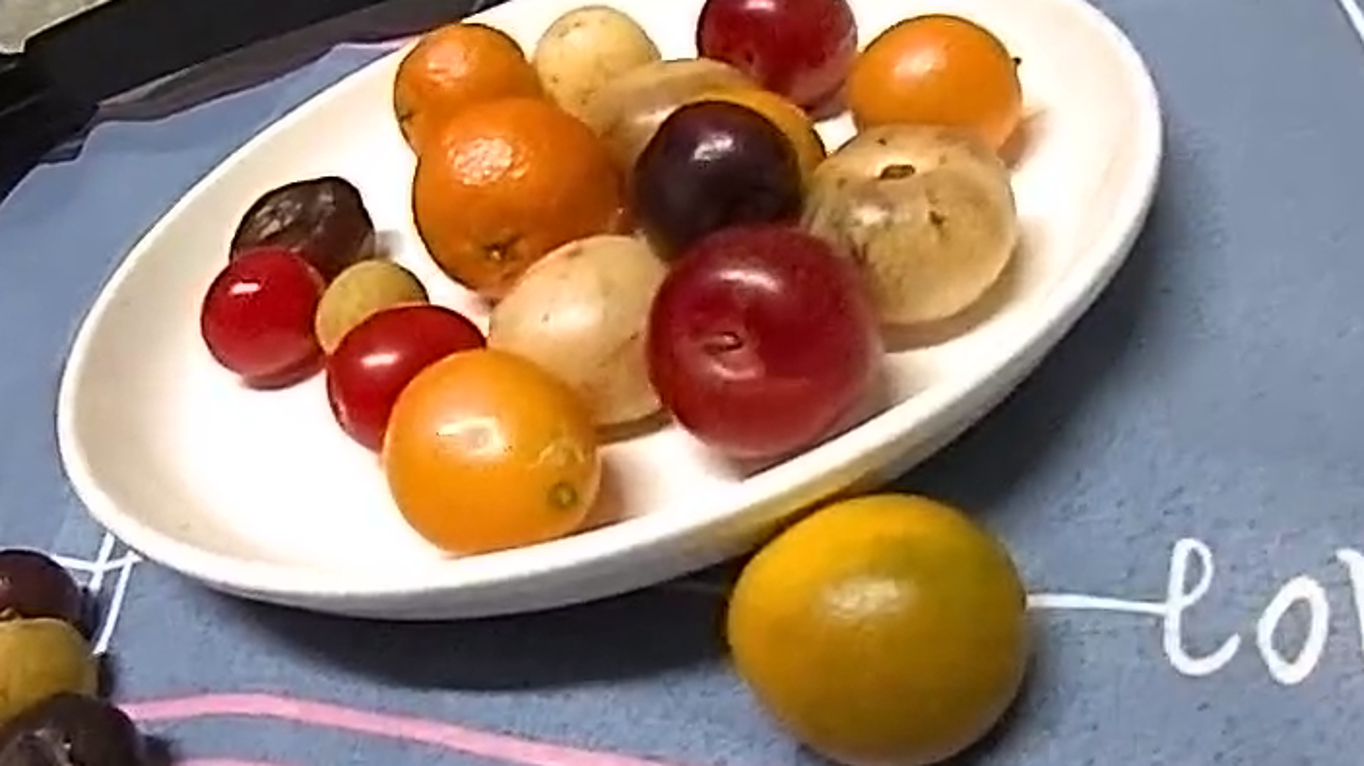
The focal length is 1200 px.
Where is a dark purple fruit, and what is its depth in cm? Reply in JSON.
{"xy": [716, 167], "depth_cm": 20.5}
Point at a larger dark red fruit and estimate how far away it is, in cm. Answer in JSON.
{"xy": [761, 324], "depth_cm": 18.4}
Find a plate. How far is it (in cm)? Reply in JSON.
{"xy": [243, 491], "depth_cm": 25.0}
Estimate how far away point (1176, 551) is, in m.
0.171
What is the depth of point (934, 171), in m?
0.204
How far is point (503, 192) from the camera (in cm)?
24.4
